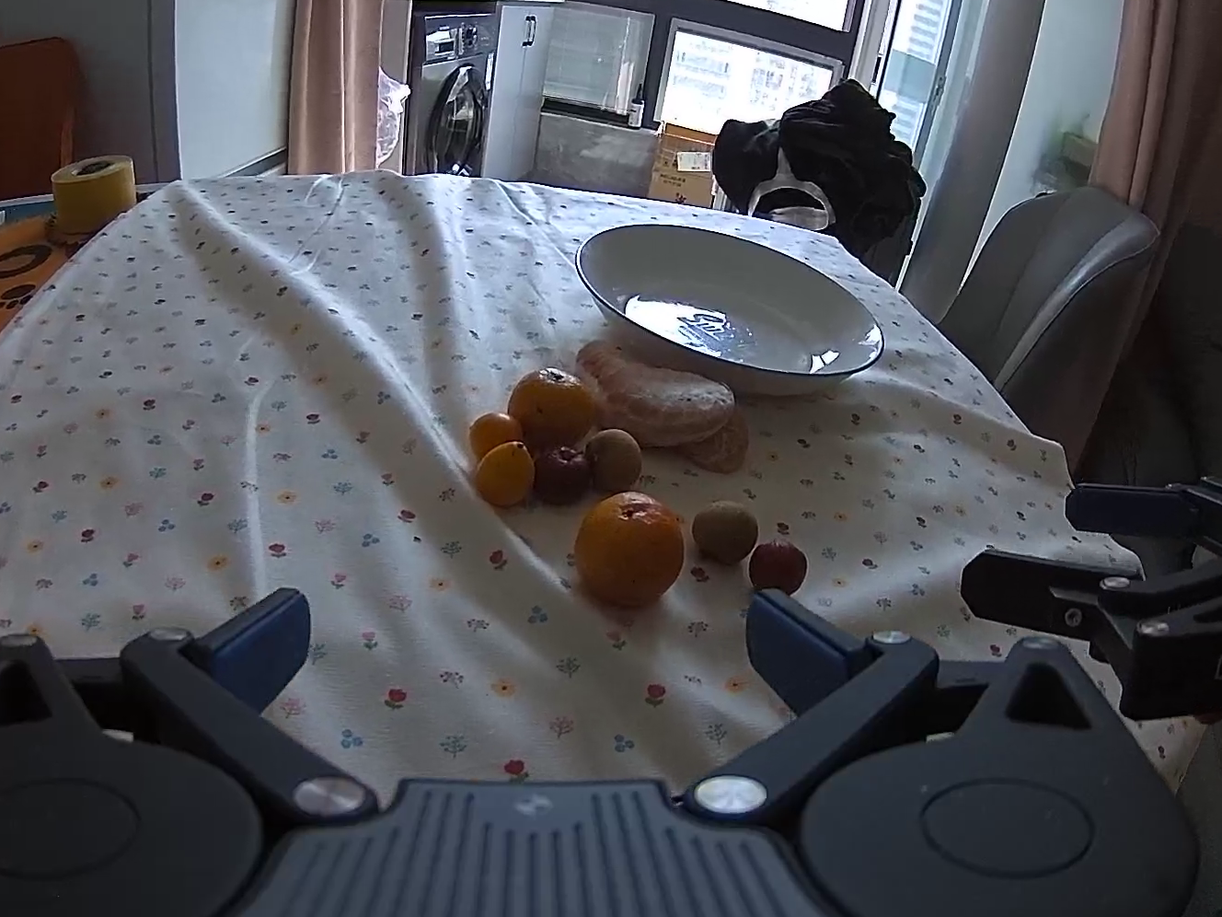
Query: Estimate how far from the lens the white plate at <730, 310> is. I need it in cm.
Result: 46.7 centimetres
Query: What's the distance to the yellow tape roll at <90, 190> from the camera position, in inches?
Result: 18.7 inches
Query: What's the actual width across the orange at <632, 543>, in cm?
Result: 4.1 centimetres
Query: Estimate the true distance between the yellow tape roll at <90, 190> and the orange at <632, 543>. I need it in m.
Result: 0.536 metres
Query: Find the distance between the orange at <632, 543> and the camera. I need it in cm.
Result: 24.6 centimetres
